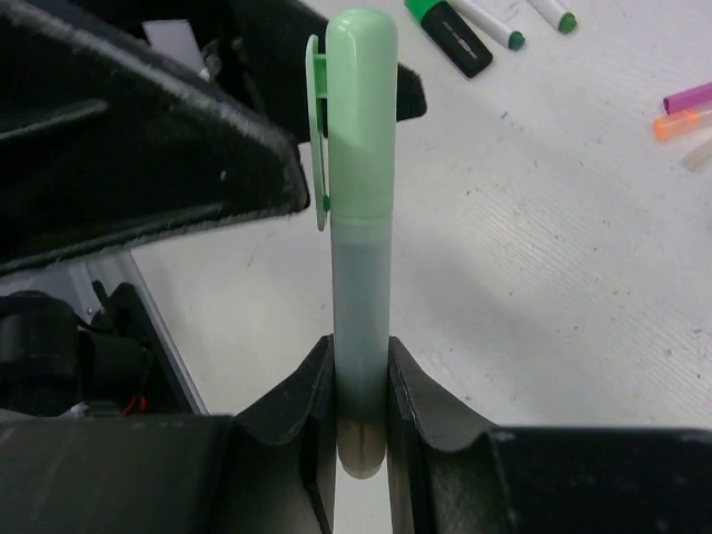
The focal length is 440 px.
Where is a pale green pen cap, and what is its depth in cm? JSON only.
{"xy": [354, 75], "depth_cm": 8.0}
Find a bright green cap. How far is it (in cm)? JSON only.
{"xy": [567, 22], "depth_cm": 30.7}
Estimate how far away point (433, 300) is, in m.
0.313
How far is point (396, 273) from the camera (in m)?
0.332
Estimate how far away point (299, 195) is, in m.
0.071
